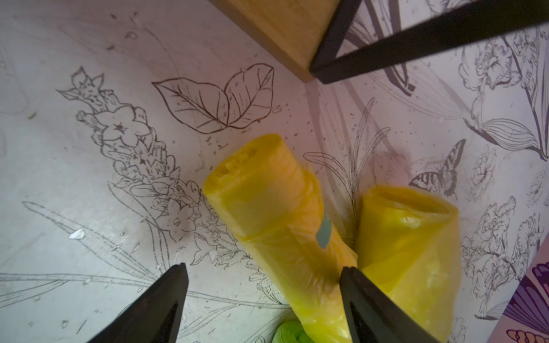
Checking: how far is the labelled yellow roll located at (276, 214) from my camera right now?
(A) 38 mm (B) 81 mm
Answer: B
Say the move that gets the fingers lined up with the labelled yellow roll located at (276, 214).
(A) right 4 mm; up 35 mm (B) right 4 mm; down 35 mm
Answer: A
Must the jaws be moved left so they line up with the teal label located at (324, 234)?
(A) Yes (B) No
Answer: B
How far should I advance the hand so its fingertips are level with the teal label located at (324, 234)?
Answer: 6 mm
